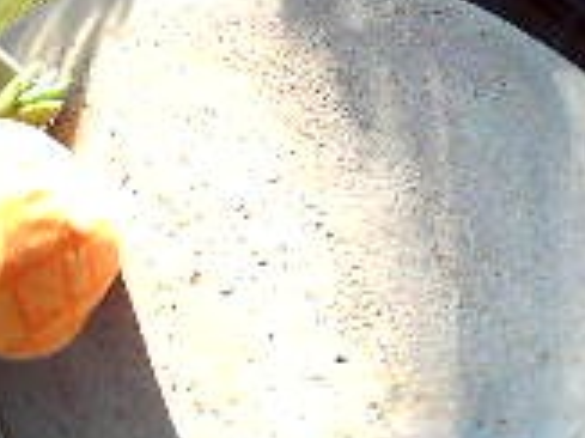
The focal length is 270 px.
> Estimate the distance between the camera and the point at x=263, y=192. No need to be exact.
5 in
> What's the depth of the point at x=163, y=353 in this frame? No need to be exact.
5 in
> From this vantage point, how far off is the point at x=457, y=411? No need to be exact.
4 in
> distance from camera to the point at x=328, y=98? No need to be exact.
5 in
> How far does the camera sit from the point at x=443, y=436? No need to be exact.
4 in
> Could you work out the distance between the point at x=245, y=102 and the point at x=457, y=411? No need to be exact.
8 in
> the depth at the point at x=245, y=102? No need to be exact.
5 in
> What's the z-distance of the point at x=550, y=382 from the camera? No need to be exact.
4 in
